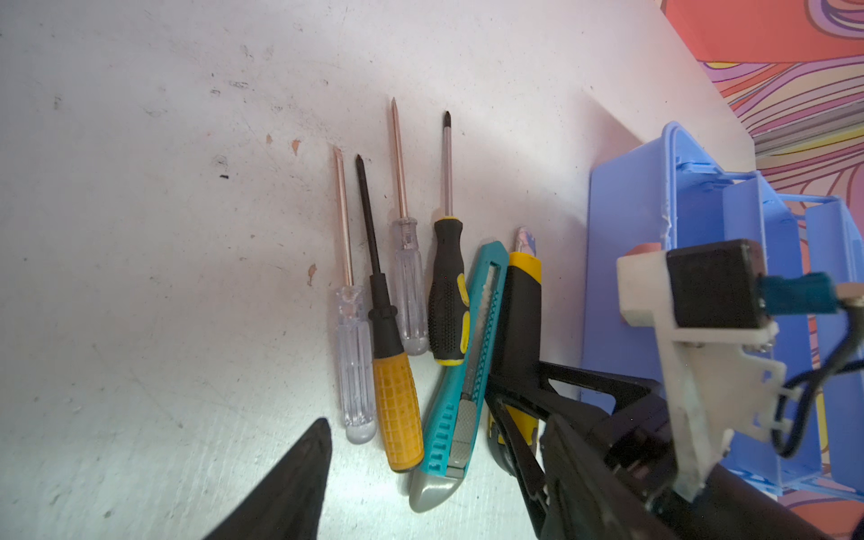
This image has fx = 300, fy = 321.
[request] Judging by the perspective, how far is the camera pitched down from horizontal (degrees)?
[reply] 59
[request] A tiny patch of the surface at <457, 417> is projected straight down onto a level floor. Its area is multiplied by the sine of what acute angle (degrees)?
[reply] 80
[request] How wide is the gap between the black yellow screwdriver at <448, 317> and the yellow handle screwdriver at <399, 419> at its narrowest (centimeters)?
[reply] 2
